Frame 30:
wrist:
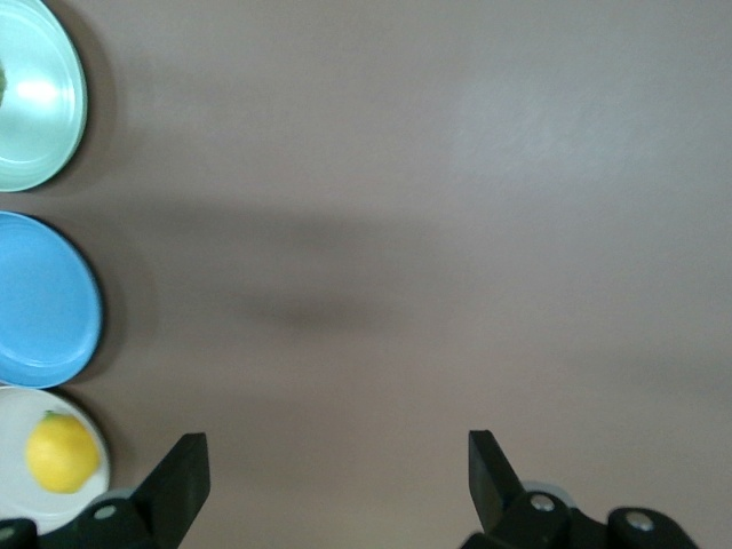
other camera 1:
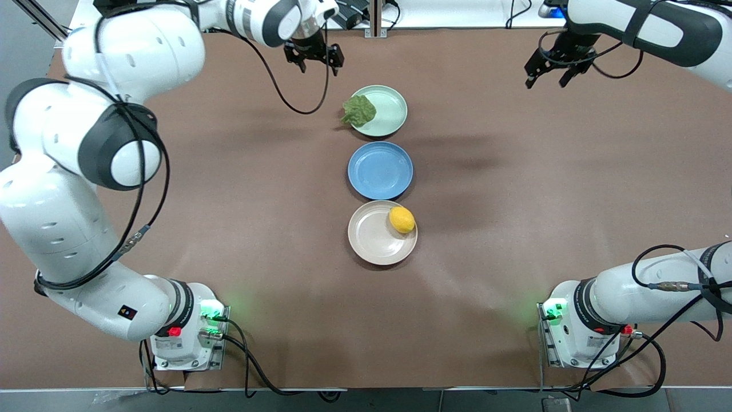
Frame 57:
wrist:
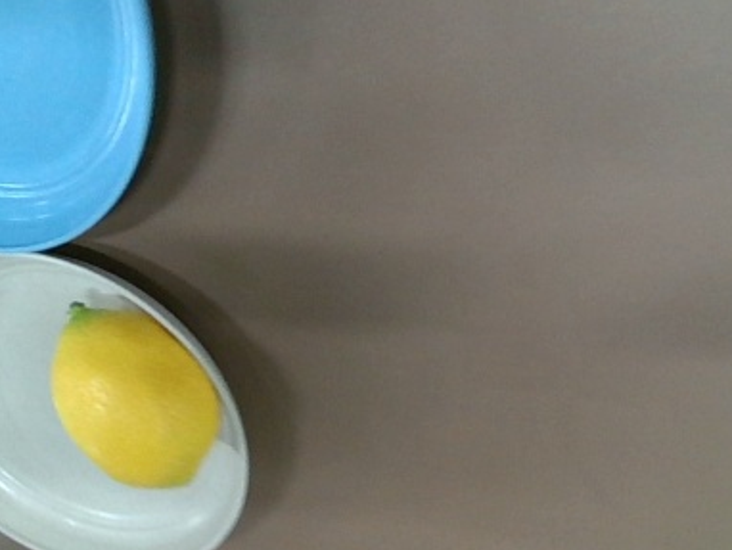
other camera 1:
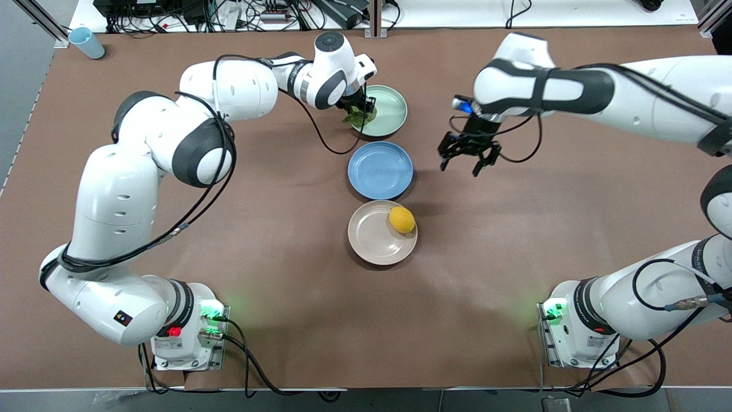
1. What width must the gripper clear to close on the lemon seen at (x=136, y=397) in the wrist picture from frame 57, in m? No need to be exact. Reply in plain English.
About 0.08 m across.
